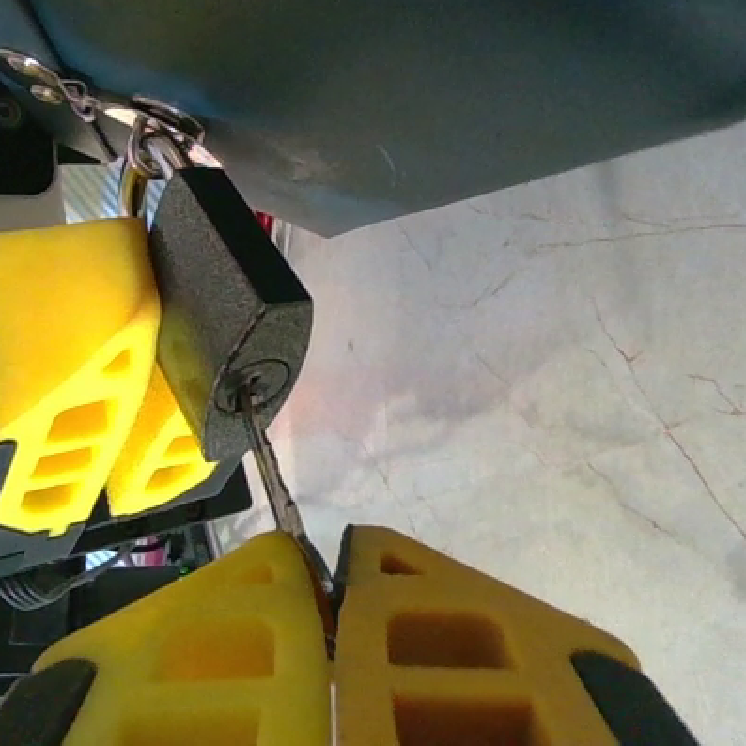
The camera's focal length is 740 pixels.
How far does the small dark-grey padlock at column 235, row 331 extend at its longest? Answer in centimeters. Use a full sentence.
In the real world, the longest dimension of the small dark-grey padlock at column 235, row 331 is about 4.1cm.

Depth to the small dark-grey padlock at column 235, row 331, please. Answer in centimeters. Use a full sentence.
The range from the camera to the small dark-grey padlock at column 235, row 331 is 9.2cm.

